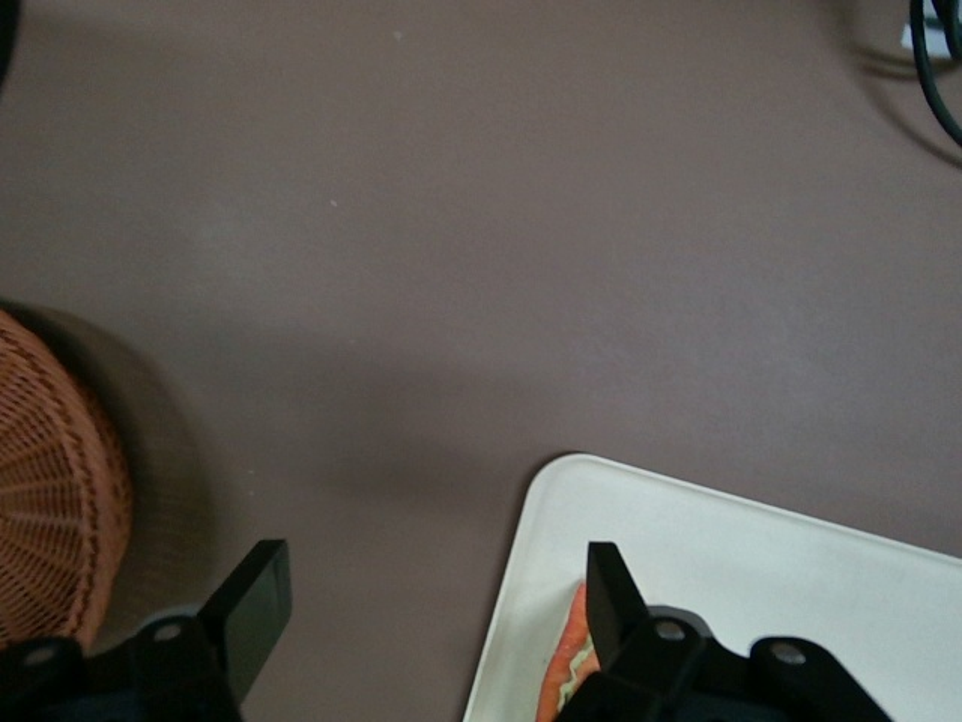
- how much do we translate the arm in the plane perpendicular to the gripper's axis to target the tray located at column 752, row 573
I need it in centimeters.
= right by 17.7 / down by 10.4
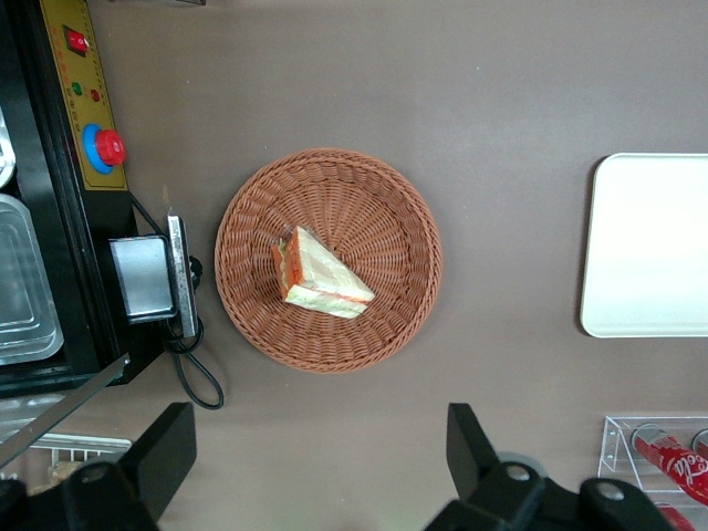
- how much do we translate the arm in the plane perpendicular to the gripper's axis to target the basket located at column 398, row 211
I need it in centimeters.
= right by 7.0 / up by 6.2
